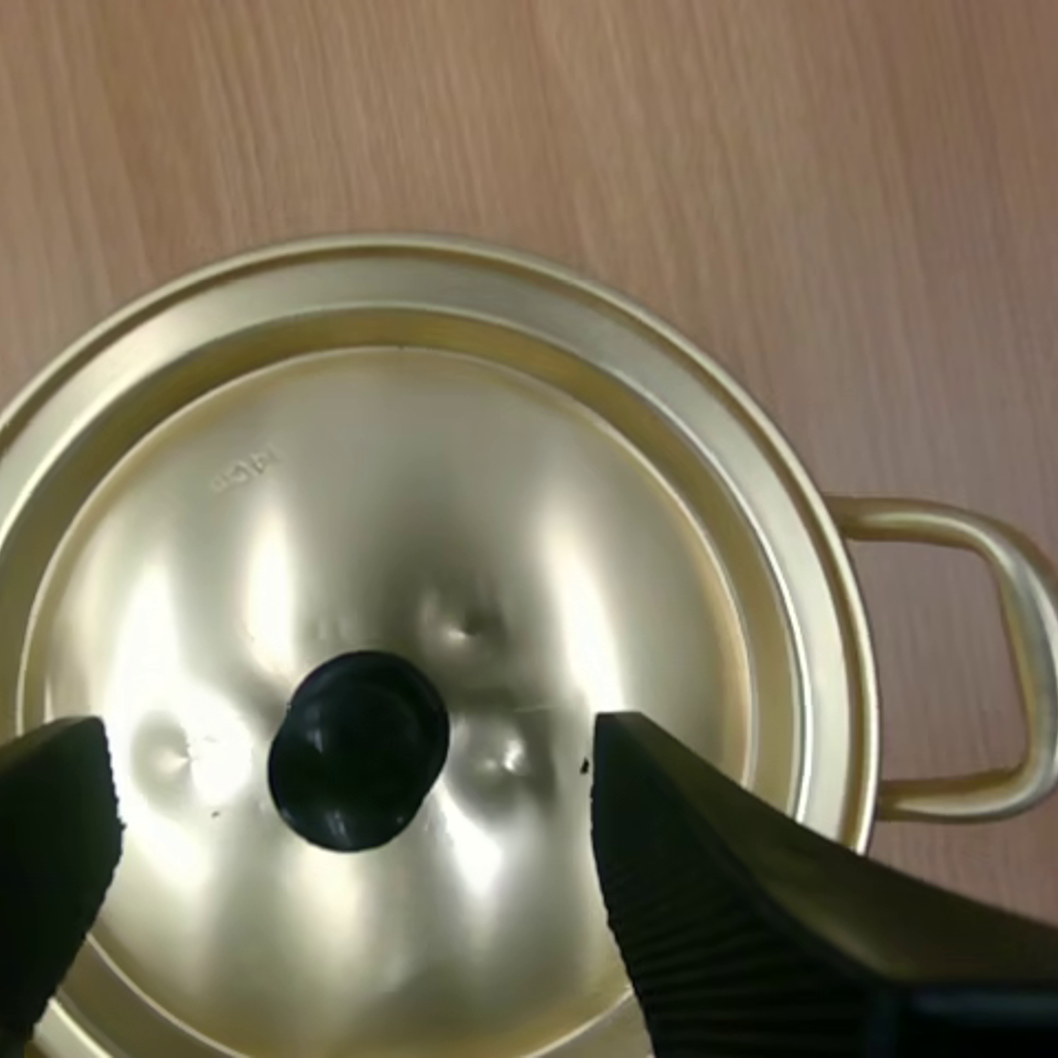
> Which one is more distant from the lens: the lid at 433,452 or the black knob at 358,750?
The lid.
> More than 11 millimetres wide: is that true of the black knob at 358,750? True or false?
True.
